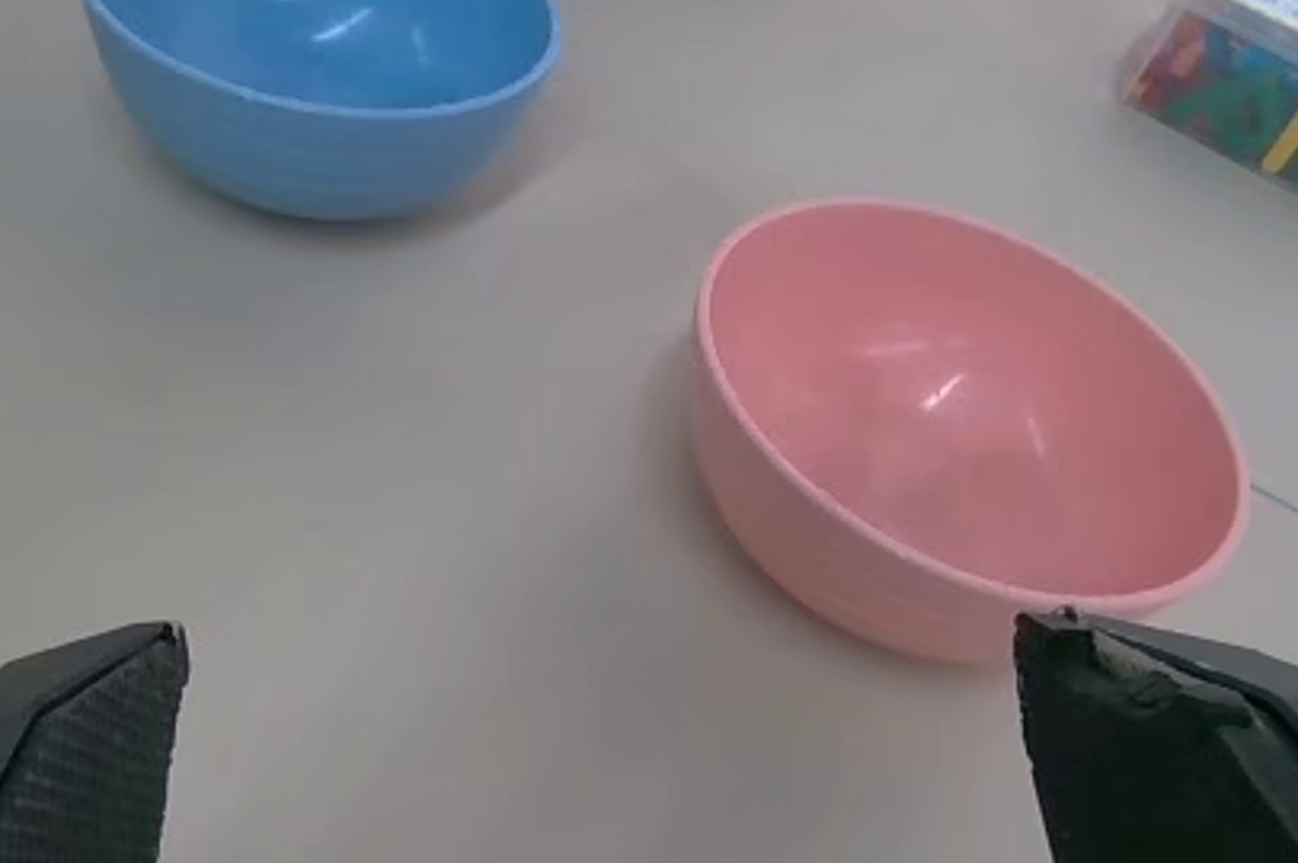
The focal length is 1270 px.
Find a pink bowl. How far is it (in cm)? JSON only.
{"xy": [951, 439], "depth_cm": 33.3}
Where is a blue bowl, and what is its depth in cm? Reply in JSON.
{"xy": [327, 43], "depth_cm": 38.3}
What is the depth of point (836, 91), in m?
0.479
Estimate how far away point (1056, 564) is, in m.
0.299
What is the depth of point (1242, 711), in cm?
7.3
